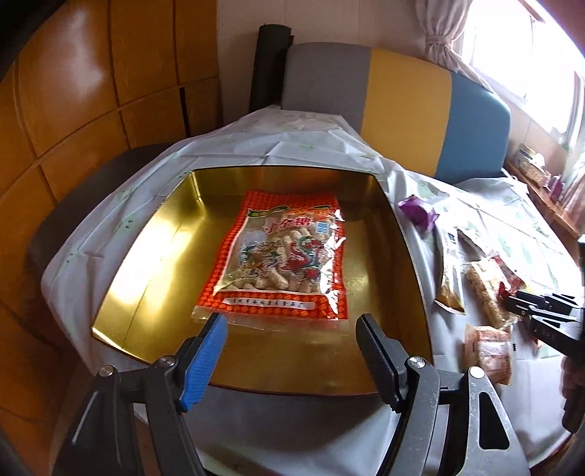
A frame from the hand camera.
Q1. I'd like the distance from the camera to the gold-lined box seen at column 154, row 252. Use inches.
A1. 9.2

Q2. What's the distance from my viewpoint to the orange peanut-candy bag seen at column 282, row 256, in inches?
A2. 8.8

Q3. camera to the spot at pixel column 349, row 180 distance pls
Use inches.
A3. 11.8

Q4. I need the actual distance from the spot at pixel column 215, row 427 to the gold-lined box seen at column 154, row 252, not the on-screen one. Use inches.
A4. 7.9

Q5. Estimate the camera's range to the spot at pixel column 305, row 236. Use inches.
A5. 9.4

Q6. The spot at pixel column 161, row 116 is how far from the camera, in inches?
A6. 29.6

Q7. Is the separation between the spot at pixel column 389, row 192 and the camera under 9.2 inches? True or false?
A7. False

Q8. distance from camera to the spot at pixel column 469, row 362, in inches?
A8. 5.9

